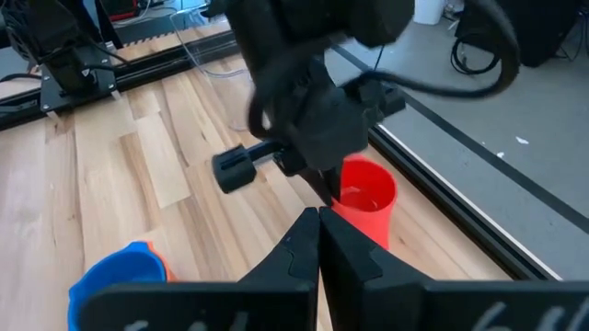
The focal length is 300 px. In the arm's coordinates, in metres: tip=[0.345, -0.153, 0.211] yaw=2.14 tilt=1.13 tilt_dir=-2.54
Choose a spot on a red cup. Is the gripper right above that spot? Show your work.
Red cup: pixel (364, 203)
Going straight down, the gripper lands: below the picture
Error right in the picture ≈ 0.058 m
Error up in the picture ≈ 0.146 m
Picture right, in the arm's axes = (cos(yaw), sin(yaw)) = (cos(2.14), sin(2.14)) = (-0.539, 0.842)
Picture up, in the arm's axes = (-sin(yaw), cos(yaw)) = (-0.842, -0.539)
Move = error right × picture right + error up × picture up = 0.058 × (-0.539, 0.842) + 0.146 × (-0.842, -0.539) = (-0.154, -0.030) m
New position = tip + move = (0.345, -0.153) + (-0.154, -0.030) = (0.191, -0.183) m
Distance to move = √((-0.154)² + (-0.030)²) = 0.157 m
Lined up (within 0.02 m)? 0.157 ≥ 0.02, so no
